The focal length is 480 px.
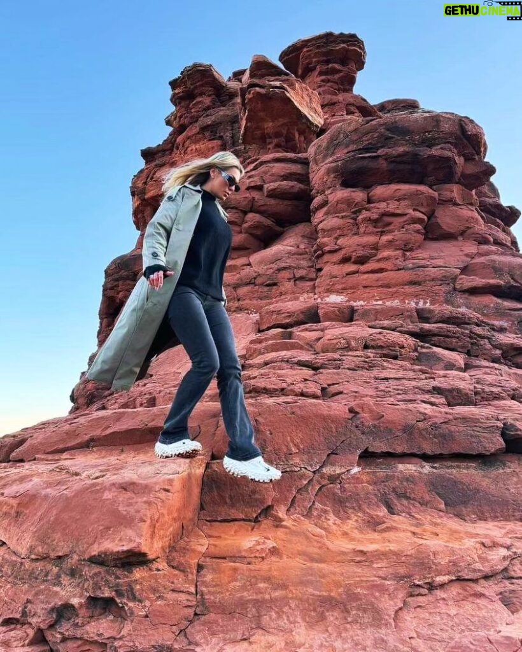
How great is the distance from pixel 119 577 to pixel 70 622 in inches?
15.5

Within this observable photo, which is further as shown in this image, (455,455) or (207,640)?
(455,455)

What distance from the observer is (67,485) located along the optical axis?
3.88 meters

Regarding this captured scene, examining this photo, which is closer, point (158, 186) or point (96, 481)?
point (96, 481)

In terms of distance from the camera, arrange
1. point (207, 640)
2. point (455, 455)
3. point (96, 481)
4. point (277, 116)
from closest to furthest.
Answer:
point (207, 640) < point (96, 481) < point (455, 455) < point (277, 116)

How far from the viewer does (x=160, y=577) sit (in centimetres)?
326

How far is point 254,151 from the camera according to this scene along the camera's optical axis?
616 inches

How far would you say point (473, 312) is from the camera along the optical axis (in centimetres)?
773

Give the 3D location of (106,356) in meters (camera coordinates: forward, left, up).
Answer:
(4.18, 1.33, -0.27)

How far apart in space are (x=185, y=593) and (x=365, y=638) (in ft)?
3.85

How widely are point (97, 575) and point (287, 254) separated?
8.25 metres

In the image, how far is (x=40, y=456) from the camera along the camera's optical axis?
5340 millimetres

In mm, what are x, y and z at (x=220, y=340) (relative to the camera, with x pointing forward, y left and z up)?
(4406, 368, -131)

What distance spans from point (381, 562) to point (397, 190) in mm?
8341

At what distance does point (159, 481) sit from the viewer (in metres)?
3.66

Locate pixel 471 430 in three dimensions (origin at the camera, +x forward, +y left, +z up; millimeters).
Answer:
(4898, -2132, -1061)

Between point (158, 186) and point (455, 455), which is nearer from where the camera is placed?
point (455, 455)

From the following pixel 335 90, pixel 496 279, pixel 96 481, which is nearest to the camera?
pixel 96 481

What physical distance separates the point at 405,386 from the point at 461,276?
13.1 feet

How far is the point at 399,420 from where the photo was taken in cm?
498

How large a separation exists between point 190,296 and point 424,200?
742cm

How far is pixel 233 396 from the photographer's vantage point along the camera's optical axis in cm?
425

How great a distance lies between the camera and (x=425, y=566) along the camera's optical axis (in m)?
3.42
